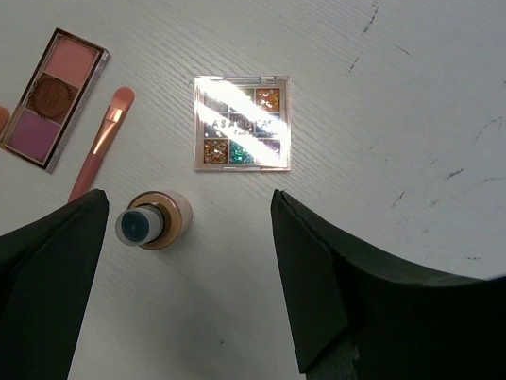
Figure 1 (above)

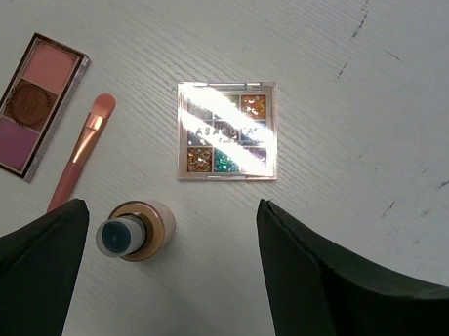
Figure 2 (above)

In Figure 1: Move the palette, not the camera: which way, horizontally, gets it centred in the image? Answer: right
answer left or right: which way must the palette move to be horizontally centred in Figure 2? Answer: right
